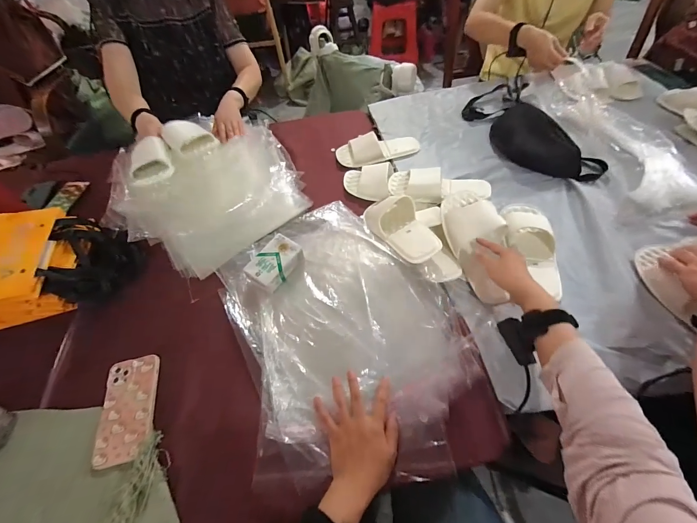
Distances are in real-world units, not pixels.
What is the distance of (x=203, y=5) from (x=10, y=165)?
108.2cm

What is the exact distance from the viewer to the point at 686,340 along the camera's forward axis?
1.601 feet

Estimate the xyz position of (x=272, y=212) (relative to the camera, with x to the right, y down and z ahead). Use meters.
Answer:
(-0.183, -0.117, 0.750)

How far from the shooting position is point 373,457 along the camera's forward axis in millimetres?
415

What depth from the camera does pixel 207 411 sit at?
0.509 metres

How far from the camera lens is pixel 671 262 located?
20.66 inches

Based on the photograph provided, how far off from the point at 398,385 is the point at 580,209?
53.9cm

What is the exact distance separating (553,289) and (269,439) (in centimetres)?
54.1

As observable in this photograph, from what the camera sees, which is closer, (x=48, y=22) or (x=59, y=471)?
(x=59, y=471)

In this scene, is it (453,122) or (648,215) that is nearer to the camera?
(648,215)

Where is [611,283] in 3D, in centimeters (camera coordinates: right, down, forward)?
(47.5, 4.0, 56.6)

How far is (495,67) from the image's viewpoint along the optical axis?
45.77 inches

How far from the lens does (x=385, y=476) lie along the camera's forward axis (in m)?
0.412

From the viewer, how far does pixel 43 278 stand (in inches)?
22.36

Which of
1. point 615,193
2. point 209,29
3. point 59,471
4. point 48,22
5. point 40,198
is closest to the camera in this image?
point 59,471

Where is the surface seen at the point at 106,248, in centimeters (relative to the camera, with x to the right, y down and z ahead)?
(-50.7, -2.7, 65.7)

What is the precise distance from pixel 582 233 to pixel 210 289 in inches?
30.14

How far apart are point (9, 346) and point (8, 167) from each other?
1099 mm

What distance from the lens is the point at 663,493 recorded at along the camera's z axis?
25.6 centimetres

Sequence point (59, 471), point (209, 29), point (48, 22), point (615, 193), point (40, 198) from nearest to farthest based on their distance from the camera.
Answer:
1. point (59, 471)
2. point (615, 193)
3. point (40, 198)
4. point (209, 29)
5. point (48, 22)

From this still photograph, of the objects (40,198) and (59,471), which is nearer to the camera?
(59,471)

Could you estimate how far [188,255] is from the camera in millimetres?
672

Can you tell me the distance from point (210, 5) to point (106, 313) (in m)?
0.926
